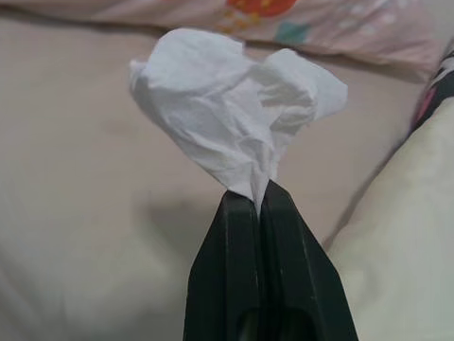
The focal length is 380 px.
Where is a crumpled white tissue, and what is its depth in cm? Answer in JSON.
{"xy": [235, 112], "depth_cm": 9.9}
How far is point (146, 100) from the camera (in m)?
0.10
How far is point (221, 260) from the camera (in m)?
0.07
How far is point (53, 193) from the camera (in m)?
0.27
